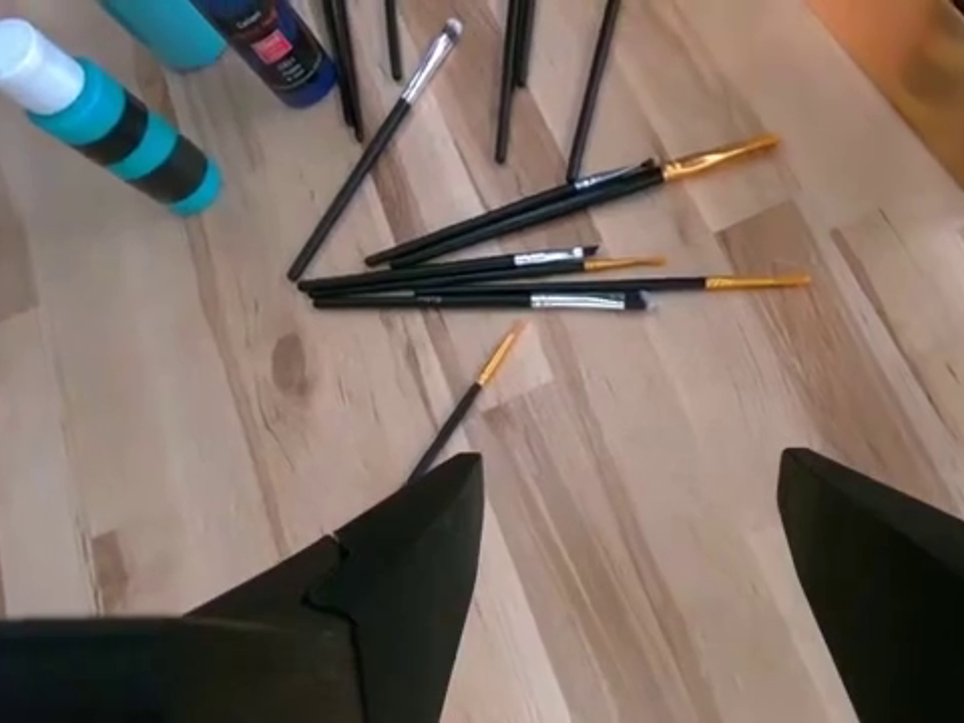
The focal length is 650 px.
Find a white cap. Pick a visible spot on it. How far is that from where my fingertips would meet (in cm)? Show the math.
Where the fingertips would meet: at (645, 472), depth ≈ 10.9 cm
White cap: at (21, 63), depth ≈ 23.5 cm
Forward = object depth - fingertip depth = 23.5 - 10.9 = 12.6 cm
Right of the fingertips ≈ -21.5 cm
Down from the fingertips ≈ -12.7 cm
Total distance = sqrt(forward^2 + right^2 + down^2) = sqrt(12.6^2 + (-21.5)^2 + (-12.7)^2) = 28.0 cm
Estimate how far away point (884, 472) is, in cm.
25.0
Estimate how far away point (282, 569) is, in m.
0.066
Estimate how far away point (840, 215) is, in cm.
27.8
